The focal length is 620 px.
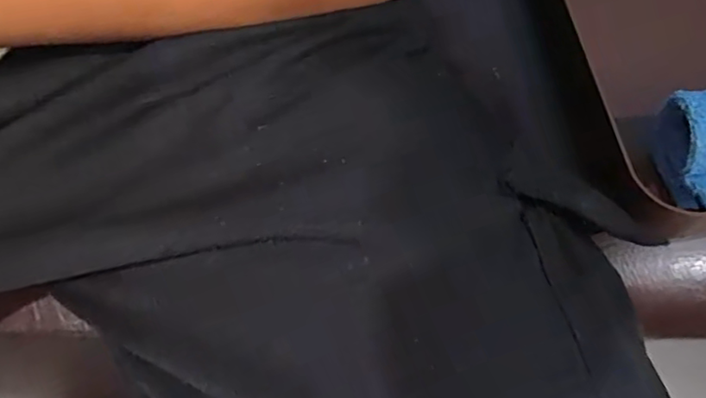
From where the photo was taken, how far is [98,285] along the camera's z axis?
0.261 m

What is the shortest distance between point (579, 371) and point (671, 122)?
14.0 centimetres

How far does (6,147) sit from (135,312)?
3.09 inches

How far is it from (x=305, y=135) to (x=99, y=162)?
8.0 cm

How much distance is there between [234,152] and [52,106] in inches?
2.96

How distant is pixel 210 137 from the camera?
24.2 cm

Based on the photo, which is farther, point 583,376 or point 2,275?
point 2,275

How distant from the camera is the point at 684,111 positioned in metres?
0.267

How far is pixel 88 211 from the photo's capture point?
0.822 feet

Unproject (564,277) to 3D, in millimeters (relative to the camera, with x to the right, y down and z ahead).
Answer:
(80, 30, 231)

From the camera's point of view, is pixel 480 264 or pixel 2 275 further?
pixel 2 275

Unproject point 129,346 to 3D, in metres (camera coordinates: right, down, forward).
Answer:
(-0.084, 0.056, 0.255)

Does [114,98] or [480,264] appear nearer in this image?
[480,264]

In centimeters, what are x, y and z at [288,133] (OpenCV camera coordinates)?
(-2.3, -2.4, 23.4)

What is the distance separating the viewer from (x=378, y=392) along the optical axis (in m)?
0.207

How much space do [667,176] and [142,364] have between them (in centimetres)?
25.3

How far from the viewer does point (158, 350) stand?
24.7 cm

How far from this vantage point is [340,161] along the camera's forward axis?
22.9 centimetres

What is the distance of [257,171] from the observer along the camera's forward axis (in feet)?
0.768

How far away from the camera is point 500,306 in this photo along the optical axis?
0.222m

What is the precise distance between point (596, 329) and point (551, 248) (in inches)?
1.34
